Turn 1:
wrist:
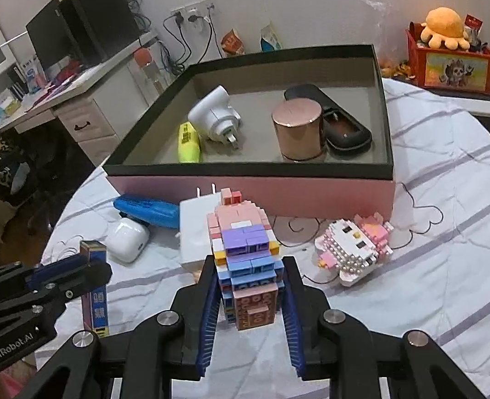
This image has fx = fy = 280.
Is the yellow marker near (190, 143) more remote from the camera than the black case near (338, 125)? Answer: yes
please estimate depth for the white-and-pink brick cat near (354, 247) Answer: Somewhere near 7.0 inches.
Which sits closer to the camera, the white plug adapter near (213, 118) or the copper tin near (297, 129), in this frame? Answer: the copper tin
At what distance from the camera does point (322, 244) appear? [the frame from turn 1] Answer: About 7.7 inches from the camera.
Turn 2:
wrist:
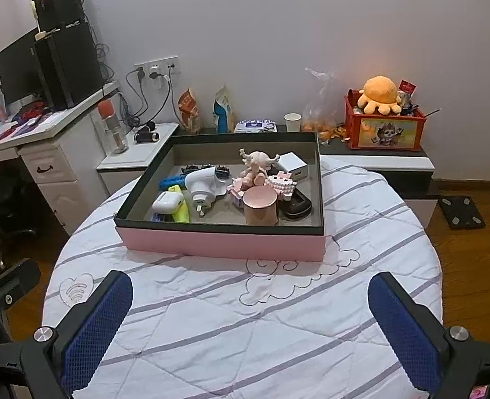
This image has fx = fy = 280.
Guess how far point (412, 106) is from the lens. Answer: I'd say 39.6 inches.
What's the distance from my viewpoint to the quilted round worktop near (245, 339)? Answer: 10.9 inches.
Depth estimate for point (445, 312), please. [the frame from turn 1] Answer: It's roughly 5.6 inches from the lens.
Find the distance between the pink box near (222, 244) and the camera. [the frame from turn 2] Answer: 13.8 inches or so.
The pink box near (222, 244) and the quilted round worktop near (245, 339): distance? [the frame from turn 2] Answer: Close to 4.8 inches.
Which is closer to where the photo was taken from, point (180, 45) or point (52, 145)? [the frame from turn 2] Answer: Point (52, 145), it seems.
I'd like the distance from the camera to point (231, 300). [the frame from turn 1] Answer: About 3.9 inches.
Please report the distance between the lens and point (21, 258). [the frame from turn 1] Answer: Approximately 55.6 inches.
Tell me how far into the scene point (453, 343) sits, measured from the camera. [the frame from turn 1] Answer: Close to 5.0 inches.
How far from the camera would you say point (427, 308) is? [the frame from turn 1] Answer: I'd say 5.9 inches.
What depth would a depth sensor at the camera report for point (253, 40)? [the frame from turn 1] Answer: Close to 43.7 inches.
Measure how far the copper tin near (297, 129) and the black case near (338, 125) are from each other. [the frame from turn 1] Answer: approx 2.8 inches
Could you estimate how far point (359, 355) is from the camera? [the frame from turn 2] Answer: It's 9.4 inches away.
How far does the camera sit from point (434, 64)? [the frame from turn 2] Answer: It's roughly 38.6 inches from the lens.
